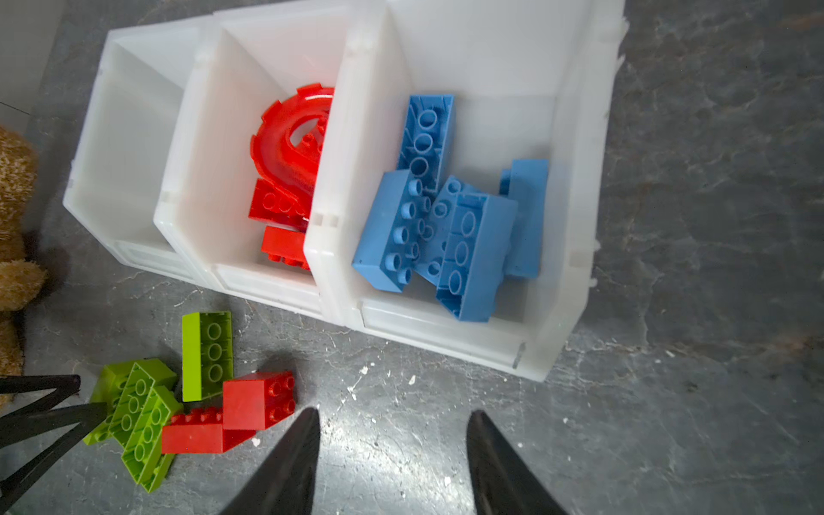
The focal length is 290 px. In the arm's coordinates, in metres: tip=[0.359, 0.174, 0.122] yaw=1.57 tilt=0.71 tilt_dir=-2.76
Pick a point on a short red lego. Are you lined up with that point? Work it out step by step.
Short red lego: at (258, 401)
Spot straight below the gripper: (448, 368)
Offset right in the picture ≈ -0.129 m
Offset up in the picture ≈ -0.023 m
Picture right, in the arm's axes = (cos(yaw), sin(yaw)) = (cos(1.57), sin(1.57)) = (0.001, 1.000)
Picture up, in the arm's axes = (-sin(yaw), cos(yaw)) = (-1.000, 0.001)
Move = offset right · picture right + offset up · picture up = -0.129 · (0.001, 1.000) + (-0.023) · (-1.000, 0.001) = (0.023, -0.129) m
New position = tip + move = (0.359, 0.174) + (0.023, -0.129) = (0.382, 0.045) m
Length of the move = √(0.023² + (-0.129)²) = 0.131 m
Lined up (within 0.02 m)? 0.131 ≥ 0.02, so no
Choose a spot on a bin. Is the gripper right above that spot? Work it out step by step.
Bin: at (437, 327)
Spot straight below the gripper: (448, 368)
Offset right in the picture ≈ 0.000 m
Offset up in the picture ≈ 0.027 m
Picture right, in the arm's axes = (cos(yaw), sin(yaw)) = (cos(1.57), sin(1.57)) = (0.001, 1.000)
Picture up, in the arm's axes = (-sin(yaw), cos(yaw)) = (-1.000, 0.001)
Move = offset right · picture right + offset up · picture up = 0.000 · (0.001, 1.000) + 0.027 · (-1.000, 0.001) = (-0.027, 0.000) m
New position = tip + move = (0.359, 0.174) + (-0.027, 0.000) = (0.332, 0.174) m
Length of the move = √((-0.027)² + 0.000²) = 0.027 m
Lined up (within 0.02 m)? 0.027 ≥ 0.02, so no
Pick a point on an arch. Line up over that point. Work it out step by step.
Arch: at (286, 134)
Spot straight below the gripper: (448, 368)
Offset right in the picture ≈ -0.112 m
Offset up in the picture ≈ 0.157 m
Picture right, in the arm's axes = (cos(yaw), sin(yaw)) = (cos(1.57), sin(1.57)) = (0.001, 1.000)
Picture up, in the arm's axes = (-sin(yaw), cos(yaw)) = (-1.000, 0.001)
Move = offset right · picture right + offset up · picture up = -0.112 · (0.001, 1.000) + 0.157 · (-1.000, 0.001) = (-0.157, -0.112) m
New position = tip + move = (0.359, 0.174) + (-0.157, -0.112) = (0.202, 0.062) m
Length of the move = √((-0.157)² + (-0.112)²) = 0.193 m
Lined up before the move (within 0.02 m)? 0.193 ≥ 0.02, so no
